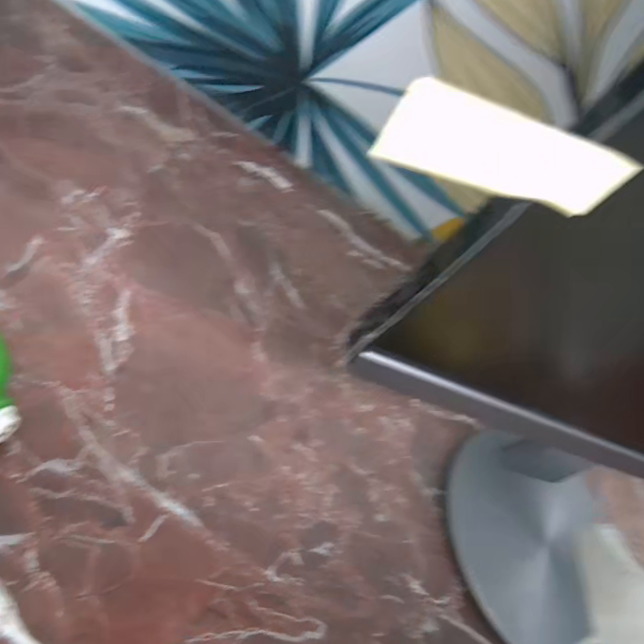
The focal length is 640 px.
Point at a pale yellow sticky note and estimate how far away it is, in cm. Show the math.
Pixel: (453, 136)
Edges: (492, 192), (523, 114)
Apparent size = √((523 − 492)² + (192 − 114)²) = 84 px
Physical size ≈ 2.1 cm
Depth = focal length × physical size / apparent size = 640 × 2.1 / 84 = 16.0 cm
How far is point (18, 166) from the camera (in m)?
0.445
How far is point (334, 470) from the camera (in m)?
0.461
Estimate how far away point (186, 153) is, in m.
0.541
